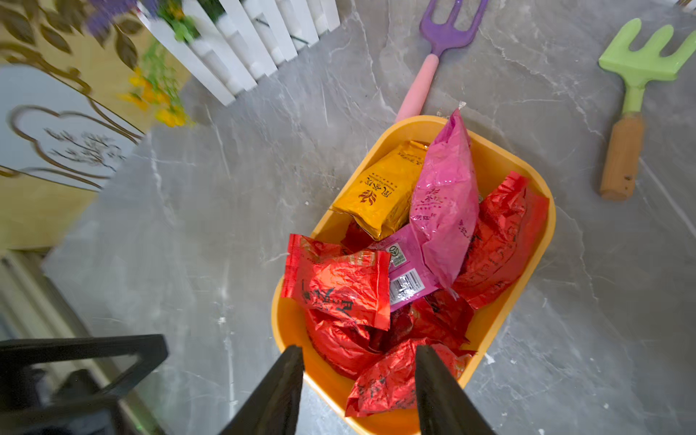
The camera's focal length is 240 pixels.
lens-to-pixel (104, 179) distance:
41 cm.
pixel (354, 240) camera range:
25 cm.
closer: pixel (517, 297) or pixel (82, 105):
Pixel (517, 297).
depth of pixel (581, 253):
24 cm.
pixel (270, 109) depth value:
34 cm.
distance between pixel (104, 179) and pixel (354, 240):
45 cm.
